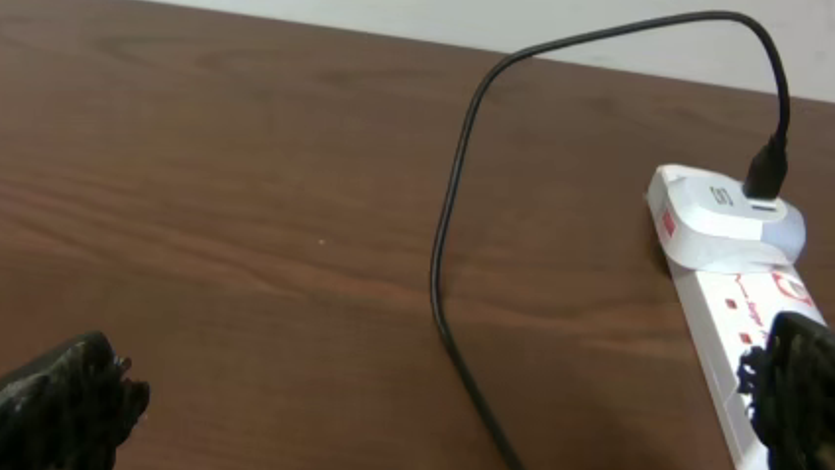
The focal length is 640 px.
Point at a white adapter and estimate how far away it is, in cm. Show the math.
Location: (733, 238)
Edge pixels: (692, 335), (808, 297)
Size in the image = √((808 − 692)² + (335 − 297)²) = 122 px
Real size ≈ 5.9 cm
Depth = focal length × real size ÷ size in the image = 640 × 5.9 ÷ 122 = 31.0 cm
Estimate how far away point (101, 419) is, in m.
0.086
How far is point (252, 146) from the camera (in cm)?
42.8
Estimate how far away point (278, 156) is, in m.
0.422
